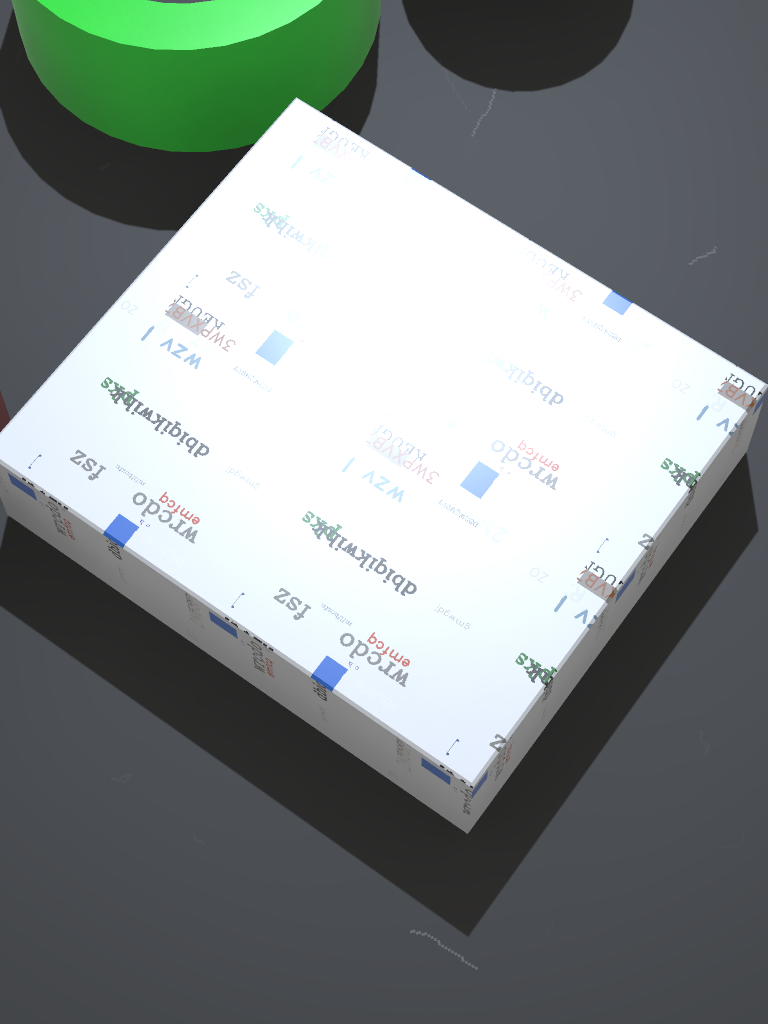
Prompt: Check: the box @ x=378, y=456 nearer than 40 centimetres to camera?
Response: no

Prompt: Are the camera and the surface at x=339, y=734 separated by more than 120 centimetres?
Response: no

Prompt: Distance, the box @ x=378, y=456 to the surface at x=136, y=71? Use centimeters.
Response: approx. 13.2 centimetres

